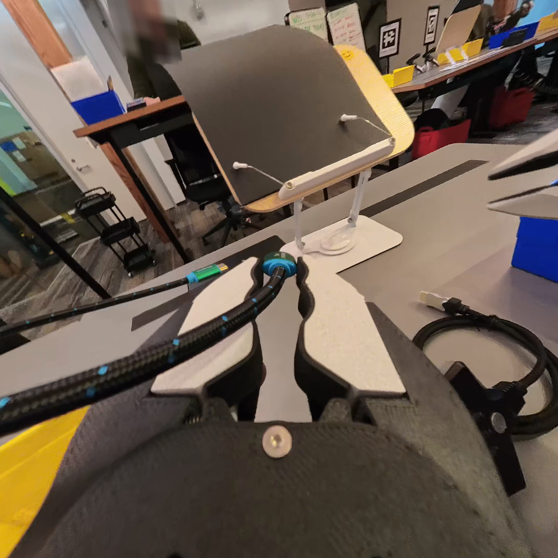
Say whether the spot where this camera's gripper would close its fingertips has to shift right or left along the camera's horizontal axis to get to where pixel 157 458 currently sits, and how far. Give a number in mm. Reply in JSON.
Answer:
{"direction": "left", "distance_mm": 24}

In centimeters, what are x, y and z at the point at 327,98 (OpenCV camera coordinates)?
(8.3, -31.2, 40.5)

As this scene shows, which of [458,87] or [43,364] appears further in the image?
[458,87]

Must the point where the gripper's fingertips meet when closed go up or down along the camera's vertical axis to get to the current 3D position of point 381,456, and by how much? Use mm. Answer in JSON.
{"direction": "down", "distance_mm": 46}

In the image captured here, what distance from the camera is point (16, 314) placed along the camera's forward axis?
7.650ft

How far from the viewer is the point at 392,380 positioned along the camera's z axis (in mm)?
65

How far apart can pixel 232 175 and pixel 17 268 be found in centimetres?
462.6

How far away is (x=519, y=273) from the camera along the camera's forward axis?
334 mm

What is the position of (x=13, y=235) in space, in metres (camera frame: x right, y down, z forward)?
(-3.590, -0.584, 3.169)

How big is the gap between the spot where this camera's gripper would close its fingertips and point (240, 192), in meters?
0.254

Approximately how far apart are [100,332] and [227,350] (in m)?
0.575

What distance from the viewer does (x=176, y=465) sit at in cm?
4.5

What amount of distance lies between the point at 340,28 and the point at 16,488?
6.736ft

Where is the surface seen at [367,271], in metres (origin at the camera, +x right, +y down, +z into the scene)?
(0.160, -0.014, 0.424)

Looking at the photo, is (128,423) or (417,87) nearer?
(128,423)

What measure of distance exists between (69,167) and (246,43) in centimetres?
389.5

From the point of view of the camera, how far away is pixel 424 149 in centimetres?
244.2

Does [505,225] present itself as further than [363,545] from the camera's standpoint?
Yes

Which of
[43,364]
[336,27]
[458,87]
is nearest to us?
[43,364]

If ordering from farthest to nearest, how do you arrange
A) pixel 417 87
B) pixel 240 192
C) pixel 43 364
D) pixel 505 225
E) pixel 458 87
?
pixel 458 87 > pixel 417 87 > pixel 43 364 > pixel 505 225 > pixel 240 192

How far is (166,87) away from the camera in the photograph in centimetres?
139.7

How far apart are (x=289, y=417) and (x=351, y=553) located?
26.4 centimetres

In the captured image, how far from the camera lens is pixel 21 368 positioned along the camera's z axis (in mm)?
489

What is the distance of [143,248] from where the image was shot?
240.4 centimetres

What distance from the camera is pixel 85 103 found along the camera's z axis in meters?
1.158

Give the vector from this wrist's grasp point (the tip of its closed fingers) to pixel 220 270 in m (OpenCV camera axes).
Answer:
(-0.068, 0.001, 0.128)

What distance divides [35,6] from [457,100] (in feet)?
12.851
